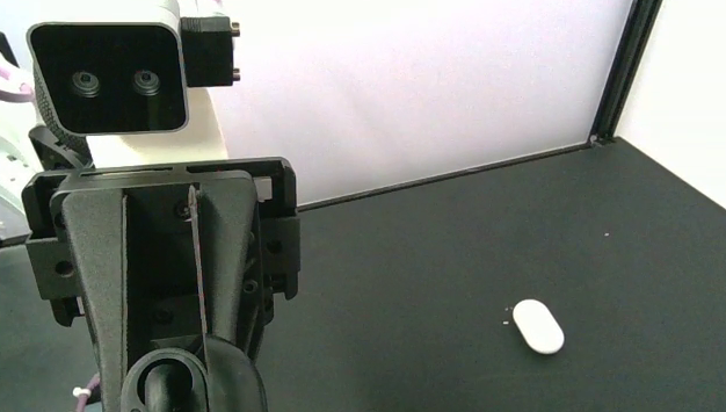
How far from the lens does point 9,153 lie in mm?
421

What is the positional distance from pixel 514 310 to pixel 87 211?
1.650 feet

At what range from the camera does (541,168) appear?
0.817m

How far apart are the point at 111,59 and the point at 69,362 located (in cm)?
49.6

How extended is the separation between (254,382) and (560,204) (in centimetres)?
69.3

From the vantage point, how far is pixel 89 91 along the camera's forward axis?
153 millimetres

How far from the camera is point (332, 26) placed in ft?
2.115

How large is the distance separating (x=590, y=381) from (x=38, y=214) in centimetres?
51.8

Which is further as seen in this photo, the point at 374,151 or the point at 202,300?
the point at 374,151

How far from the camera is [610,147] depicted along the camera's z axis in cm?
86.8

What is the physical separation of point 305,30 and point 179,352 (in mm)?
560

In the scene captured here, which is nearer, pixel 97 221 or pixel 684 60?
pixel 97 221

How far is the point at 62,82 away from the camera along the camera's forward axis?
0.149 metres

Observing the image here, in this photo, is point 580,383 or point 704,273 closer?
point 580,383

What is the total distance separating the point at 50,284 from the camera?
183mm

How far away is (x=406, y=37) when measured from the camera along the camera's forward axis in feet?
2.276

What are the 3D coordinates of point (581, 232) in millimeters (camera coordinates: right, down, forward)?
(297, 37, 695)

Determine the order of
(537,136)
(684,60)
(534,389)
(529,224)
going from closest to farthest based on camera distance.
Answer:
(534,389), (529,224), (684,60), (537,136)

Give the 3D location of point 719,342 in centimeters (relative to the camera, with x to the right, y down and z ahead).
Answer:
(38.6, 14.9, 55.4)

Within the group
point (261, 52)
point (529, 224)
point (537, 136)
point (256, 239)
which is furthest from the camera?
point (537, 136)

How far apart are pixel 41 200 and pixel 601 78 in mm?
896

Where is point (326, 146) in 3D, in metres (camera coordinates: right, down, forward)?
(-0.055, -0.087, 0.743)

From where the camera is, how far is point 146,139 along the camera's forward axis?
7.37 inches
